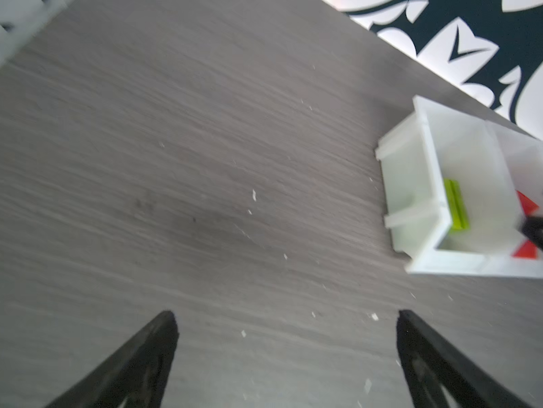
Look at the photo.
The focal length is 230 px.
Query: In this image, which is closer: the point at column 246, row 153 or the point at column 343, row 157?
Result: The point at column 246, row 153 is the nearer one.
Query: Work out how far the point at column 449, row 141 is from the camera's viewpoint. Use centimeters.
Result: Around 30.8 cm.
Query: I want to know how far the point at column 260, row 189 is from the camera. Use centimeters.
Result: Its depth is about 24.8 cm.
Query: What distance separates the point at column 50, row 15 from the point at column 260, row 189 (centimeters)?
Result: My estimate is 26.8 cm.
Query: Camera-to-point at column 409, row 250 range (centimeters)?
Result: The camera is 24.8 cm from the point at column 409, row 250.
